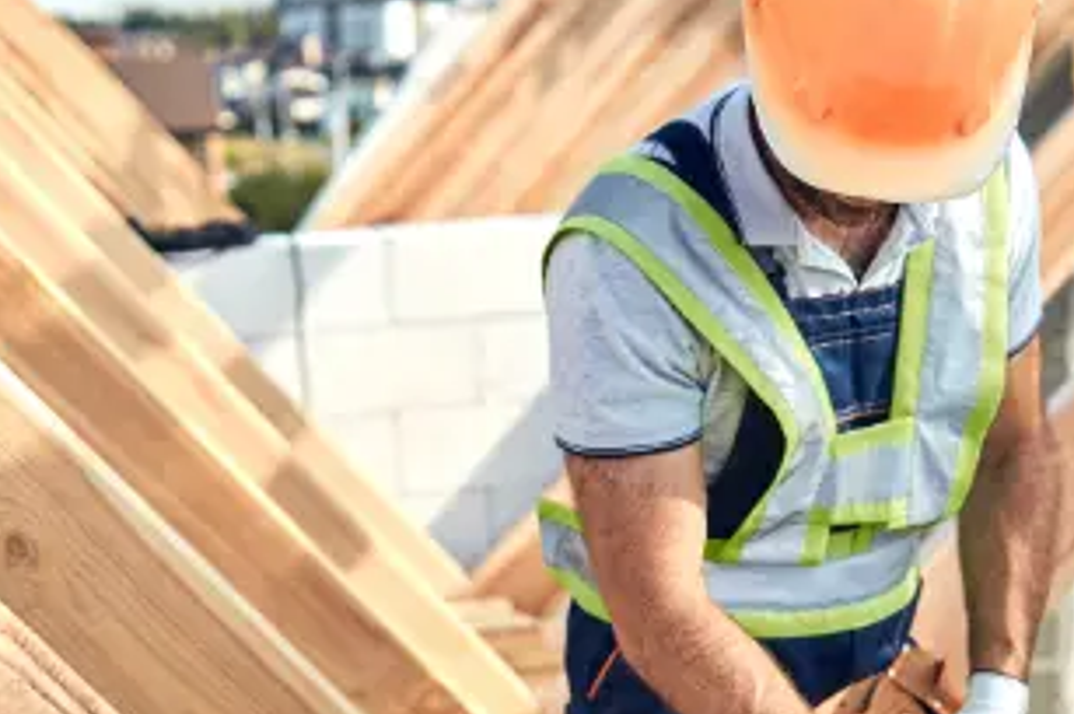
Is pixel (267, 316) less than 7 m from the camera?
yes
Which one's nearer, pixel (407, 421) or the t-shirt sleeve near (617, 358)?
the t-shirt sleeve near (617, 358)
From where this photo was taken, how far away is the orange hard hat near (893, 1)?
1.48 m
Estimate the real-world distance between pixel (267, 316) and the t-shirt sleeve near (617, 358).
1.56 m
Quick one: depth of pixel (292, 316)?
3.10 m
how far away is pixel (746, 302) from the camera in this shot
1.64 m
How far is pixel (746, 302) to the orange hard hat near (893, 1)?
0.27 m
